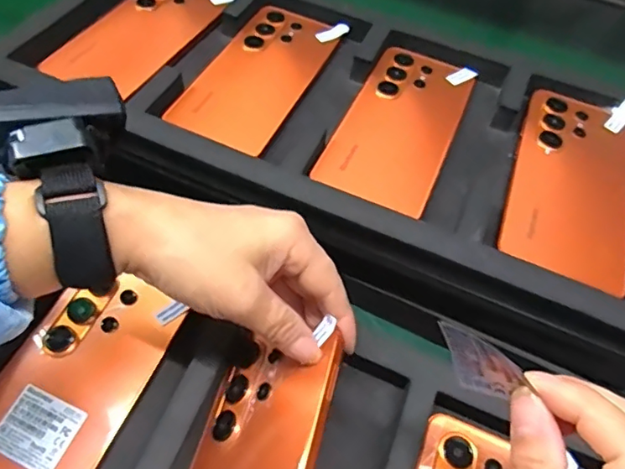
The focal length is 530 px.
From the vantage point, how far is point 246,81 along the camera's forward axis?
0.398 meters

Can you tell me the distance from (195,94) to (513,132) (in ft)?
0.785

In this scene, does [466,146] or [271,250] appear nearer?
[271,250]

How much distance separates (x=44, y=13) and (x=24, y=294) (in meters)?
0.271

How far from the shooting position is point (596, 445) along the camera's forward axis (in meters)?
0.176

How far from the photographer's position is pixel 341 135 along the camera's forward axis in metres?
0.374

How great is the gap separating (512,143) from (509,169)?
0.091 ft

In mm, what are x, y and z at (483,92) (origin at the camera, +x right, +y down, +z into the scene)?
(136, -113, 423)

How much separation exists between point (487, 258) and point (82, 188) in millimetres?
219

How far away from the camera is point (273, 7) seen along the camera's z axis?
448 mm

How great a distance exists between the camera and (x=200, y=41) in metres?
0.430

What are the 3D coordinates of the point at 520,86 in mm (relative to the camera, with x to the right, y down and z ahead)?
(156, -112, 402)

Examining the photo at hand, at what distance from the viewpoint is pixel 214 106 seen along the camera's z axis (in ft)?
1.244

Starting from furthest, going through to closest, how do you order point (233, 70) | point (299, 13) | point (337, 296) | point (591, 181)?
point (299, 13) > point (233, 70) > point (591, 181) > point (337, 296)

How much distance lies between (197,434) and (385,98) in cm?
26.8

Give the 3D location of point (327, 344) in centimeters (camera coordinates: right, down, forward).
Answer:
(0.7, 5.6, 27.4)

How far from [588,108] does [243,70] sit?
0.870 ft

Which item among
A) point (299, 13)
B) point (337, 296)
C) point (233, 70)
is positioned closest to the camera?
point (337, 296)

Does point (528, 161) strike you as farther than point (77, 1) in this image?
No

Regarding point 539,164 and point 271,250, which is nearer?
point 271,250

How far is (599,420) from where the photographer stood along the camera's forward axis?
0.177 metres

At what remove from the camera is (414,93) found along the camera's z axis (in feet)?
1.341

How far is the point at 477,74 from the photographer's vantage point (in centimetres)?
42.7
